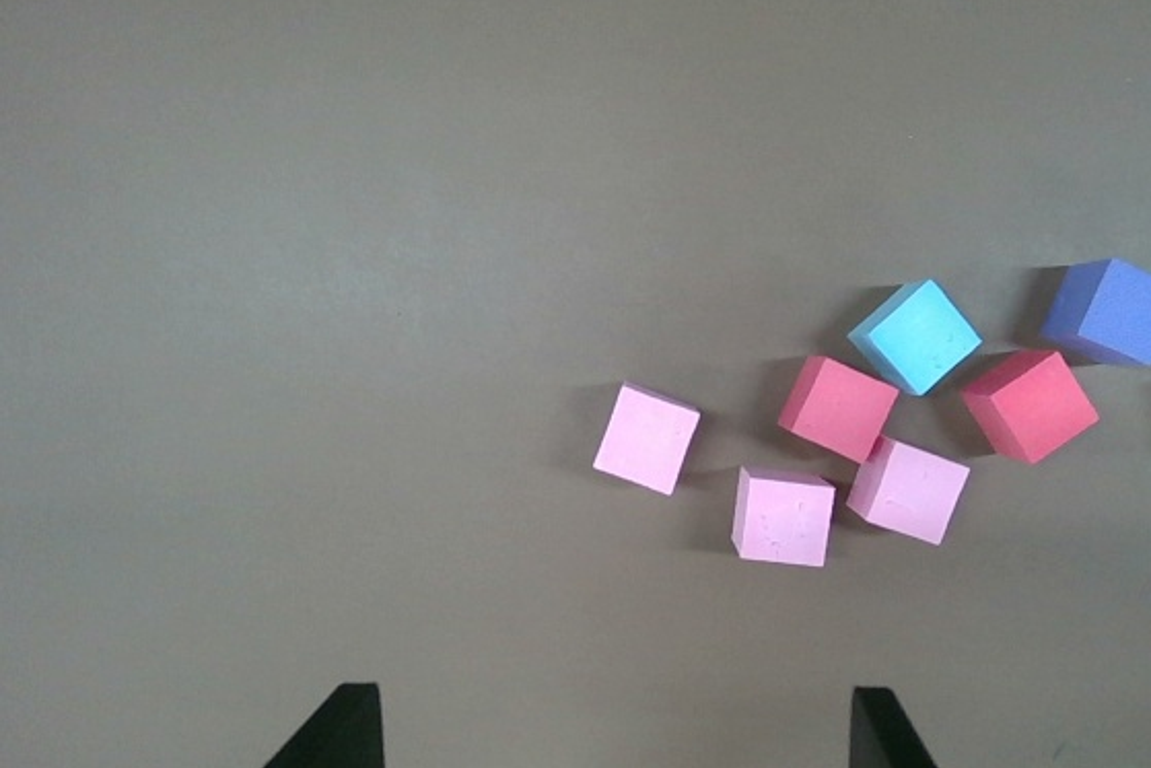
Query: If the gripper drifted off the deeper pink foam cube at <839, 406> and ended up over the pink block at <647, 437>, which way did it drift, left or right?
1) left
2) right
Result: 1
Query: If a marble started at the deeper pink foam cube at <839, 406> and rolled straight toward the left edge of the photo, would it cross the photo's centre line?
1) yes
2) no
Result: 1
